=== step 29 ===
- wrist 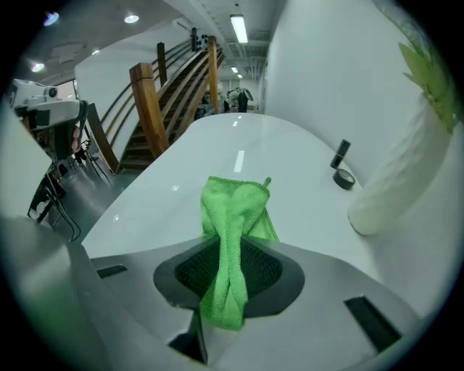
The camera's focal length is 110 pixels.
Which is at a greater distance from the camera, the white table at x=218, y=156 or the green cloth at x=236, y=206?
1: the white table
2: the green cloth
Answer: 1
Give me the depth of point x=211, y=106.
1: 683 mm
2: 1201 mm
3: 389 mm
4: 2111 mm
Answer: 4
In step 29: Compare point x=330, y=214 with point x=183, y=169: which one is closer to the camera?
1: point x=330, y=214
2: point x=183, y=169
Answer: 1
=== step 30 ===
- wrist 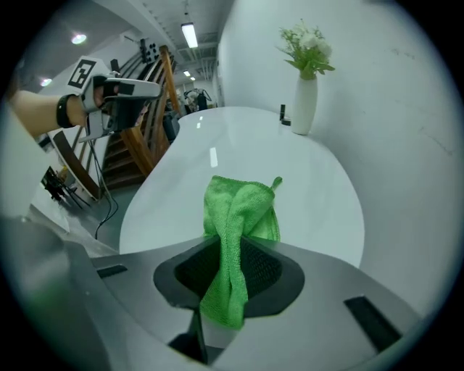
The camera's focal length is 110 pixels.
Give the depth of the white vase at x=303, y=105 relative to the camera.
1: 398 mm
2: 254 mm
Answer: 2
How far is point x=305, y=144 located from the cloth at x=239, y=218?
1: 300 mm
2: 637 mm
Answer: 1
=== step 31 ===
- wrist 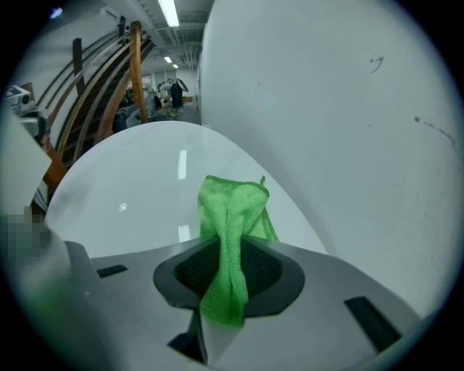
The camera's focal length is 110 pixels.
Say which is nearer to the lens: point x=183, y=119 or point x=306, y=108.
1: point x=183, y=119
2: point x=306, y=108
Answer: 2
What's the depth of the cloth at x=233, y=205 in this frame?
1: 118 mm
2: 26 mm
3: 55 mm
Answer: 1
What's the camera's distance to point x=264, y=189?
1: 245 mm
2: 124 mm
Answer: 2
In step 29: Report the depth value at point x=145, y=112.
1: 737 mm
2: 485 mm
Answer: 1
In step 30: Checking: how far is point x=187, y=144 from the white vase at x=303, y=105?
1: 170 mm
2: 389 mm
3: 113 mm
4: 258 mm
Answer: 2
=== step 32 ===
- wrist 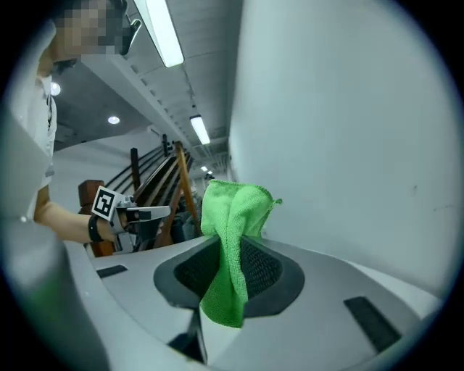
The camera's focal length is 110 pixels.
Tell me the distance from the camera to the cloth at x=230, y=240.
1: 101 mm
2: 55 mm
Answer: 1
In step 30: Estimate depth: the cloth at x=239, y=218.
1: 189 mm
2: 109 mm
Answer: 2
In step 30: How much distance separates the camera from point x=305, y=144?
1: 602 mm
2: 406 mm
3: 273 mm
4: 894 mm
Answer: 3
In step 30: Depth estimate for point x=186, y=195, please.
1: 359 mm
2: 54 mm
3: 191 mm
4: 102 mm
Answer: 3
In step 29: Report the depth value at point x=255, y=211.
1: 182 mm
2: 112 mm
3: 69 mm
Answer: 2
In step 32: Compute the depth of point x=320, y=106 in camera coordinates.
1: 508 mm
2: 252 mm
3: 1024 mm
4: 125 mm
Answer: 2
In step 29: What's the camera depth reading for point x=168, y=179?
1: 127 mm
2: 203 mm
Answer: 2
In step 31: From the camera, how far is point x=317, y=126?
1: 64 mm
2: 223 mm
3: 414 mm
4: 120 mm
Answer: 4
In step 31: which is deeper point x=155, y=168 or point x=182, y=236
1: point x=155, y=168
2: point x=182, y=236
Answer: 1
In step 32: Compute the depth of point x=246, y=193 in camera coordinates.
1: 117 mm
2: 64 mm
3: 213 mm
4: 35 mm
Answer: 1
